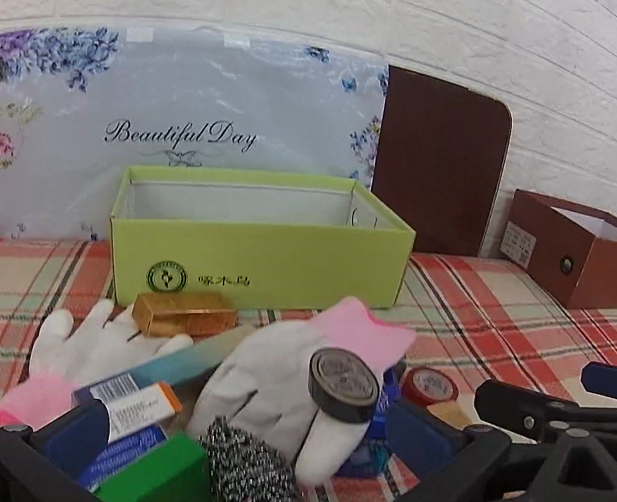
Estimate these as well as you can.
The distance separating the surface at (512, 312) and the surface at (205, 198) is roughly 16 inches.
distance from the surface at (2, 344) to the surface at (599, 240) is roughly 27 inches
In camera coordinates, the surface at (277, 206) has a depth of 21 inches.
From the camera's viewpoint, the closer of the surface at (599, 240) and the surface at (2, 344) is the surface at (2, 344).
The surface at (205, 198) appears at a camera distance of 20 inches.
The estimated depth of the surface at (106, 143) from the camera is 18 inches.
